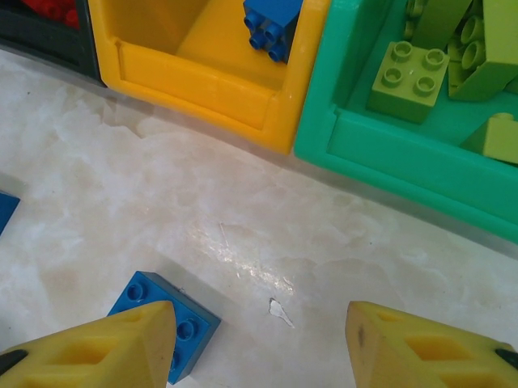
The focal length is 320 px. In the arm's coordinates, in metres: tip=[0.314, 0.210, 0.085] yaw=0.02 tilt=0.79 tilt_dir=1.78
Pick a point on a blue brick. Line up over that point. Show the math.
Blue brick: at (10, 202)
Going straight down, the gripper lands at: (287, 311)
Gap right in the image ~ -0.177 m
Gap up in the image ~ 0.068 m
Image right, in the arm's axes = (cos(yaw), sin(yaw)) = (cos(0.02), sin(0.02)) = (1.000, 0.020)
Image up, in the arm's axes = (-sin(yaw), cos(yaw)) = (-0.020, 1.000)
Move = gap right * image right + gap up * image up = -0.177 * (1.000, 0.020) + 0.068 * (-0.020, 1.000) = (-0.178, 0.064) m
New position = tip + move = (0.314, 0.210) + (-0.178, 0.064) = (0.136, 0.274) m
Length of the move = sqrt((-0.178)**2 + 0.064**2) = 0.189 m
Lined up before the move (within 0.02 m)? 0.189 >= 0.02, so no
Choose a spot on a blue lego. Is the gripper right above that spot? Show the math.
Blue lego: at (197, 323)
Going straight down, the gripper lands at: (287, 311)
Gap right in the image ~ -0.040 m
Gap up in the image ~ -0.004 m
Image right, in the arm's axes = (cos(yaw), sin(yaw)) = (cos(0.02), sin(0.02)) = (1.000, 0.020)
Image up, in the arm's axes = (-sin(yaw), cos(yaw)) = (-0.020, 1.000)
Move = gap right * image right + gap up * image up = -0.040 * (1.000, 0.020) + (-0.004) * (-0.020, 1.000) = (-0.040, -0.005) m
New position = tip + move = (0.314, 0.210) + (-0.040, -0.005) = (0.274, 0.205) m
Length of the move = sqrt((-0.040)**2 + (-0.005)**2) = 0.040 m
Lined up (within 0.02 m)? 0.040 >= 0.02, so no
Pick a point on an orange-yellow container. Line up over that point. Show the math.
Orange-yellow container: at (202, 42)
Going straight down, the gripper lands at: (287, 311)
Gap right in the image ~ -0.050 m
Gap up in the image ~ 0.172 m
Image right, in the arm's axes = (cos(yaw), sin(yaw)) = (cos(0.02), sin(0.02)) = (1.000, 0.020)
Image up, in the arm's axes = (-sin(yaw), cos(yaw)) = (-0.020, 1.000)
Move = gap right * image right + gap up * image up = -0.050 * (1.000, 0.020) + 0.172 * (-0.020, 1.000) = (-0.053, 0.171) m
New position = tip + move = (0.314, 0.210) + (-0.053, 0.171) = (0.261, 0.381) m
Length of the move = sqrt((-0.053)**2 + 0.171**2) = 0.179 m
Lined up before the move (within 0.02 m)? 0.179 >= 0.02, so no
